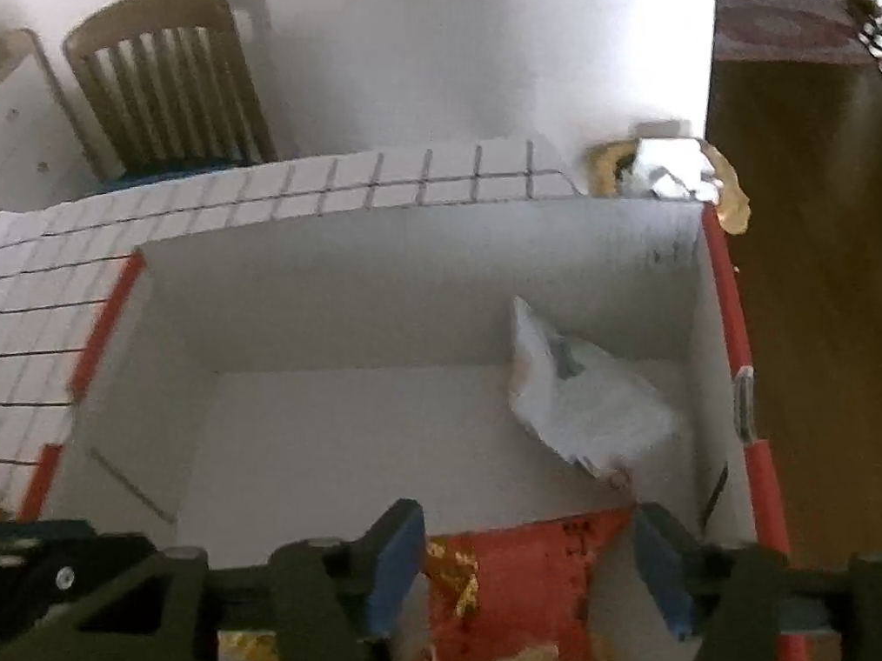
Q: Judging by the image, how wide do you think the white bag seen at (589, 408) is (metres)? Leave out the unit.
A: 0.080
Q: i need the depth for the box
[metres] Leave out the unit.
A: 0.288
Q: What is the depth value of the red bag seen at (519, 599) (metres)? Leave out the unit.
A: 0.210
